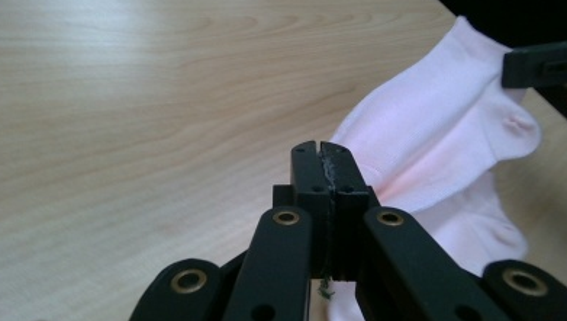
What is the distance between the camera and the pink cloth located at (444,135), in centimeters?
17.3 cm
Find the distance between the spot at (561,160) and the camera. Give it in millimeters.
348 mm
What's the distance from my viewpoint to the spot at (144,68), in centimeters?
19.7 cm
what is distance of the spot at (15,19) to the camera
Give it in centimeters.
18.2 cm
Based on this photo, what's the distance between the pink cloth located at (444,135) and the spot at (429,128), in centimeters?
1.4 cm
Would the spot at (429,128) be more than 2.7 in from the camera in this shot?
Yep
